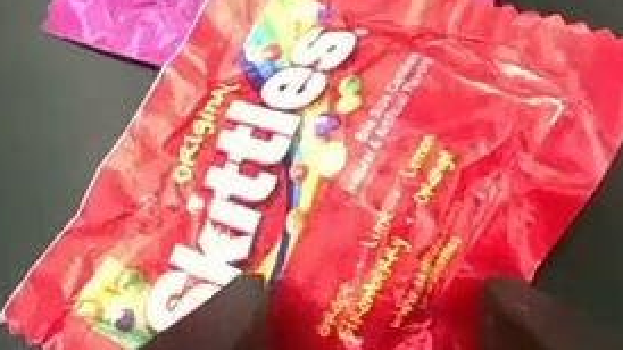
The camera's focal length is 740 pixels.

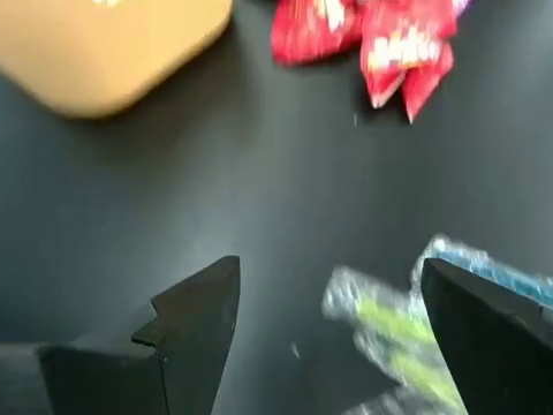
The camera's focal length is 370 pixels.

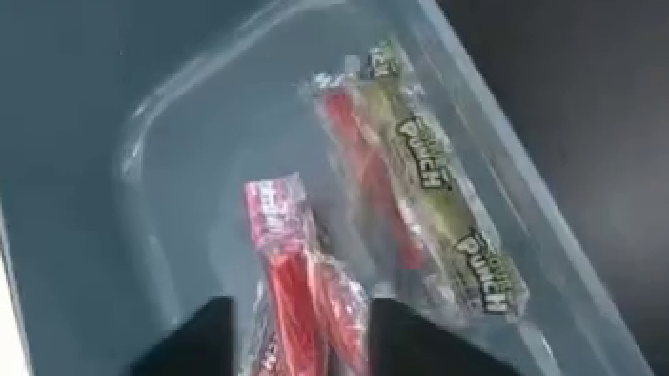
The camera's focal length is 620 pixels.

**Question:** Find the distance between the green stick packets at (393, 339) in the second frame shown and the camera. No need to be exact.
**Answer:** 8 inches

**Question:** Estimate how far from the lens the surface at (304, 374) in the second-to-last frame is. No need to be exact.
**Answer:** 8 inches

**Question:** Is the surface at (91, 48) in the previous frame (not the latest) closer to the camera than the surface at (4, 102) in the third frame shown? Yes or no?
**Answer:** yes

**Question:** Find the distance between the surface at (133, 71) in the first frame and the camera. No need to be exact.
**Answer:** 5 inches

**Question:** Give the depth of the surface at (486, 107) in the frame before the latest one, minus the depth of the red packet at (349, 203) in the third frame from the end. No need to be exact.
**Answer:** 6 inches

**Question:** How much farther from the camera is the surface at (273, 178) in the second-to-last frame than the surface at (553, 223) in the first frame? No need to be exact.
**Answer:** 5 inches

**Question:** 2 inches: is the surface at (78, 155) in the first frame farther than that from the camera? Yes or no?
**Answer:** yes

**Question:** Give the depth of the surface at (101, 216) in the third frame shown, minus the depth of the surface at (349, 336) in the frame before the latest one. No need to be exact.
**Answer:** 3 inches

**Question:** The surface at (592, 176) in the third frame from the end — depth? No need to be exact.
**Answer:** 4 inches

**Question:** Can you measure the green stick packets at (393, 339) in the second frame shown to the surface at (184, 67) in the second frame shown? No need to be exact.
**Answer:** 9 inches

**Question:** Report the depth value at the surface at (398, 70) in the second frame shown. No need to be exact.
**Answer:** 9 inches

